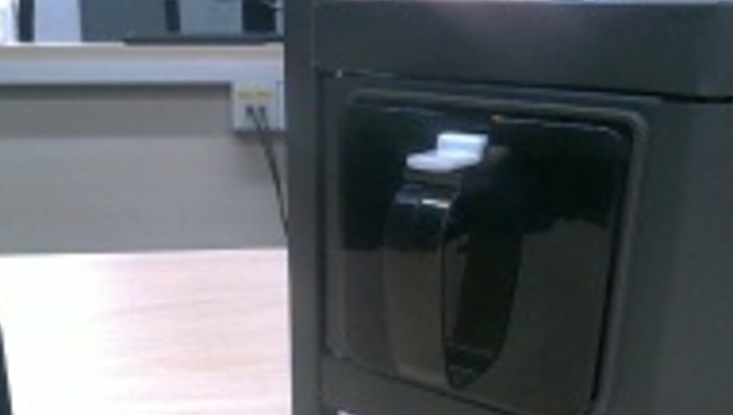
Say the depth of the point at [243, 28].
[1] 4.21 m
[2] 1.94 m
2

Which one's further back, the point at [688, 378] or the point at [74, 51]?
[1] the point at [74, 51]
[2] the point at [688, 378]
1

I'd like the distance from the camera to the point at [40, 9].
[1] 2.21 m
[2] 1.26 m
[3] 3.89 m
1

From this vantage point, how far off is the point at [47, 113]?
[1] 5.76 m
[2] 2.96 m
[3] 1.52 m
3

